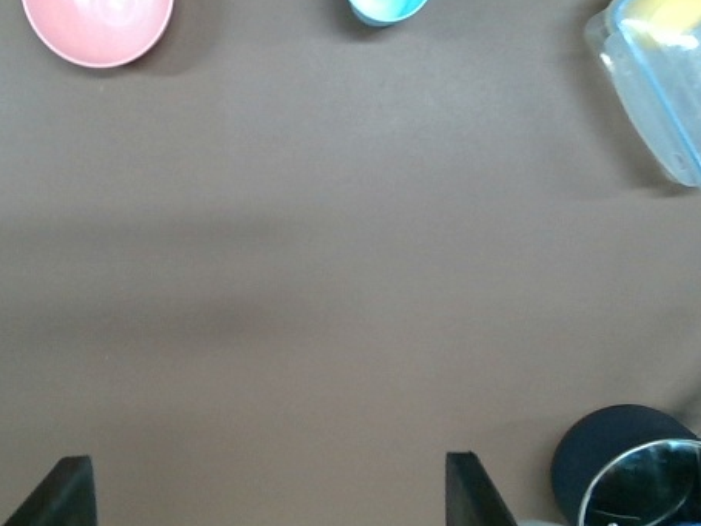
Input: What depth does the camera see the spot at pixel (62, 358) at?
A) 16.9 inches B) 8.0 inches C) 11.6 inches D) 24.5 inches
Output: D) 24.5 inches
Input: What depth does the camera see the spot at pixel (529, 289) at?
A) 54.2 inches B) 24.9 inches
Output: B) 24.9 inches
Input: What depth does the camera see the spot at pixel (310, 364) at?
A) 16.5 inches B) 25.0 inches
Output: B) 25.0 inches
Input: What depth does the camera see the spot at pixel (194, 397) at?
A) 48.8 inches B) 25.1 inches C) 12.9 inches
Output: B) 25.1 inches
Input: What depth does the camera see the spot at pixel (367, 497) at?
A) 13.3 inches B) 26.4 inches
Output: B) 26.4 inches
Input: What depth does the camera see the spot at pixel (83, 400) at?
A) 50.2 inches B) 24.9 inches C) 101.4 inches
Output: B) 24.9 inches
